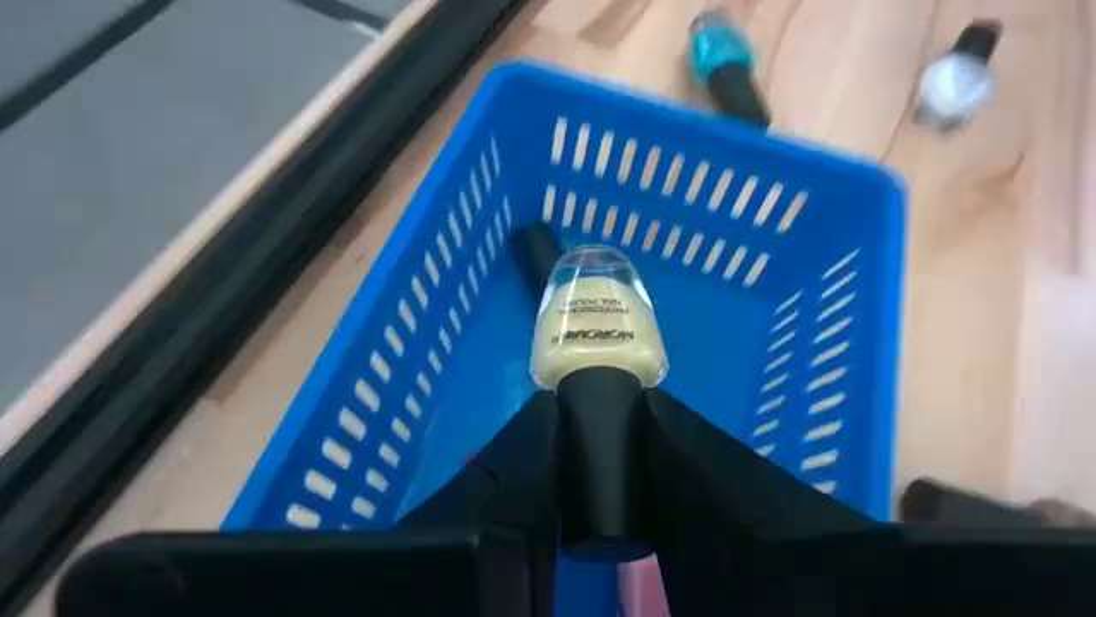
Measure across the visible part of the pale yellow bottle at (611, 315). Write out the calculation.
True size ≈ 2.4 cm
Edges: (536, 318), (654, 314)
Apparent size = √((654 − 536)² + (318 − 314)²) = 118 px
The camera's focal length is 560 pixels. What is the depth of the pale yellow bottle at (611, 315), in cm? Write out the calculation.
Depth = focal length × true size ÷ apparent size = 560 × 2.4 ÷ 118 = 11.4 cm
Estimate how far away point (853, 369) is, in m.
0.125
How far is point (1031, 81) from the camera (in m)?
0.250
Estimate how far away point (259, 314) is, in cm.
17.2
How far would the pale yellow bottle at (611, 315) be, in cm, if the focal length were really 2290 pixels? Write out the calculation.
Depth = focal length × true size ÷ apparent size = 2290 × 2.4 ÷ 118 = 46.6 cm
